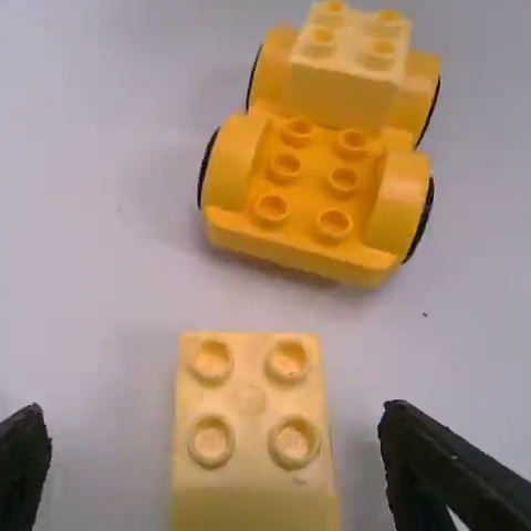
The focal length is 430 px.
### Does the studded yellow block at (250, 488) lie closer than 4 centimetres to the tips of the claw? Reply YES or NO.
YES

